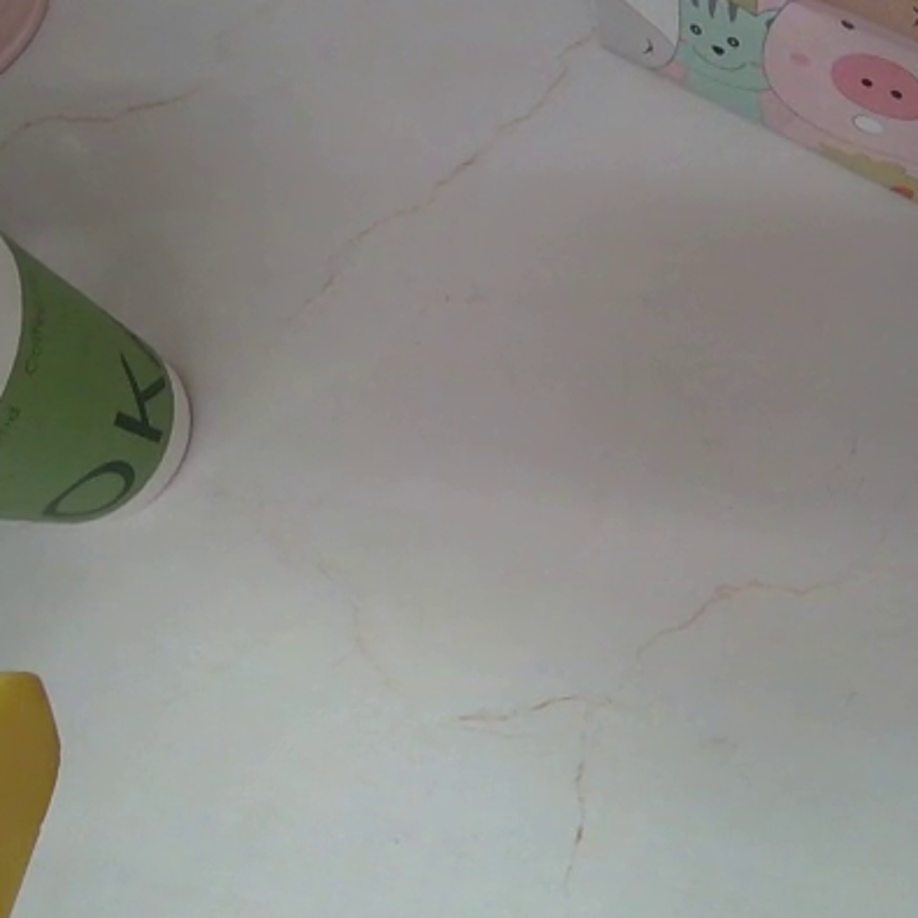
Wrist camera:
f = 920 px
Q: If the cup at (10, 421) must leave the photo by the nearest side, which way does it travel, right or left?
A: left
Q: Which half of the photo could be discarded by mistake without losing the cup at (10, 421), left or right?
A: right
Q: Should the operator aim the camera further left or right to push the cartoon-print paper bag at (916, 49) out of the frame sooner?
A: left
